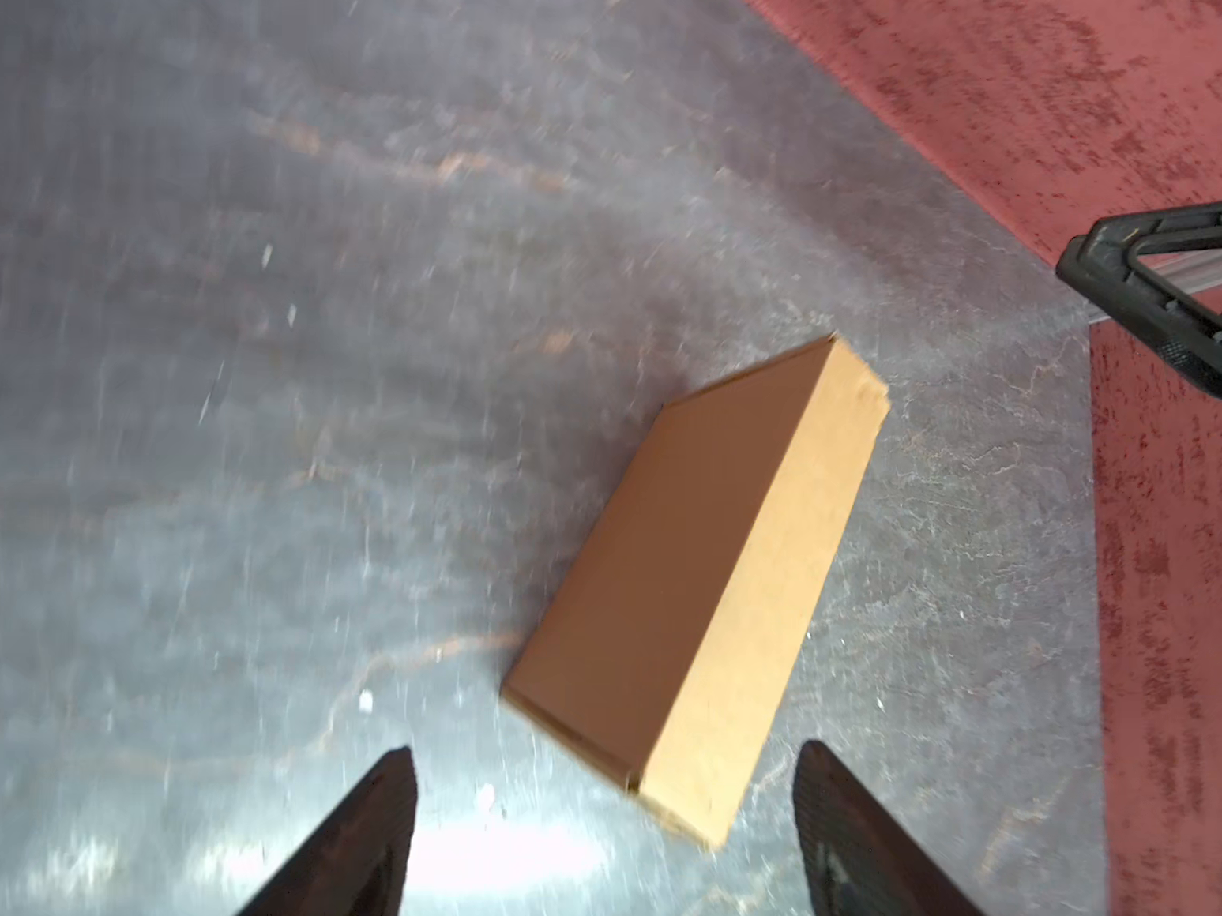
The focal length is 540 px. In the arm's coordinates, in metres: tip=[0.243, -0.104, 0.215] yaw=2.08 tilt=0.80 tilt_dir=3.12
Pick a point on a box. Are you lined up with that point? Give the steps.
Box: at (697, 591)
Where the gripper would land if lowered vertically: (410, 652)
Offset right in the picture: about 0.086 m
Offset up in the picture: about 0.030 m
Picture right, in the arm's axes = (cos(yaw), sin(yaw)) = (cos(2.08), sin(2.08)) = (-0.487, 0.873)
Picture up, in the arm's axes = (-sin(yaw), cos(yaw)) = (-0.873, -0.487)
Move = offset right * picture right + offset up * picture up = 0.086 * (-0.487, 0.873) + 0.030 * (-0.873, -0.487) = (-0.068, 0.060) m
Target = tip + move = (0.243, -0.104) + (-0.068, 0.060) = (0.175, -0.044) m
Distance to move = sqrt((-0.068)^2 + 0.060^2) = 0.091 m
Lined up (within 0.02 m)? 0.091 >= 0.02, so no
